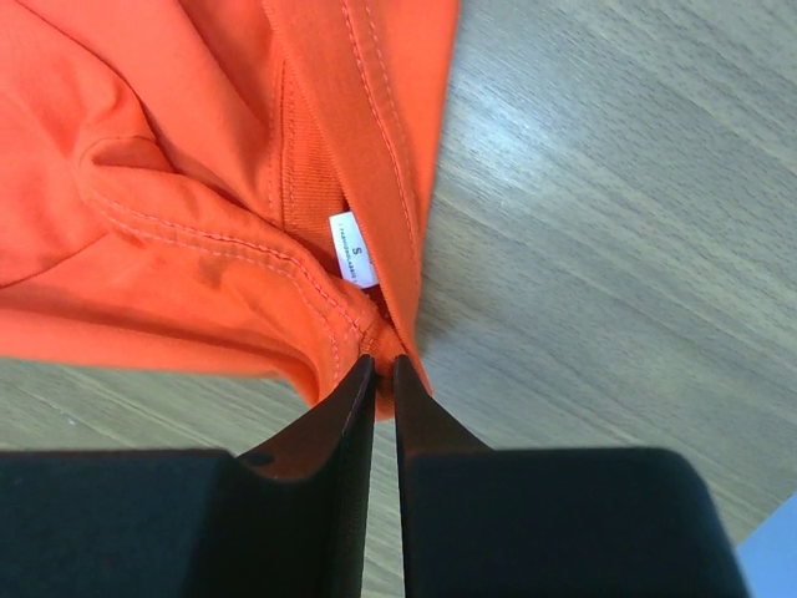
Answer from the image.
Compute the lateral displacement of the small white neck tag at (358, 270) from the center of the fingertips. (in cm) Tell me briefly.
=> Looks like 1.0 centimetres to the left.
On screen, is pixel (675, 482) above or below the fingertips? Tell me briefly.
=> In the frame, pixel (675, 482) is below the fingertips.
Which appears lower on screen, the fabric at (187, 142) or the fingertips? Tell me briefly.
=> In the frame, the fingertips appear lower than the fabric at (187, 142).
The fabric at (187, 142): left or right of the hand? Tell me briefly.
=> Left for the fabric at (187, 142).
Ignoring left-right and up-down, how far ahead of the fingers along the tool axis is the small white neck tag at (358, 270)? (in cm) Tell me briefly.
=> About 3.8 centimetres along the axis.
